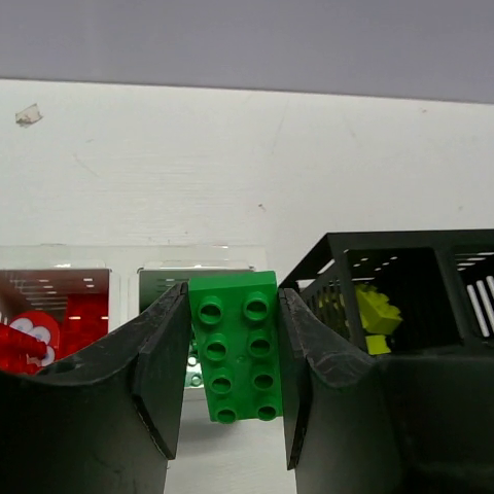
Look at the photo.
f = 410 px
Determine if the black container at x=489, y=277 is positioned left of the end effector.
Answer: no
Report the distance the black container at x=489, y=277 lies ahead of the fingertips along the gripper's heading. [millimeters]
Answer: 134
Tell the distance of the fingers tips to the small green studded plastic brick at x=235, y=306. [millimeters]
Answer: 8
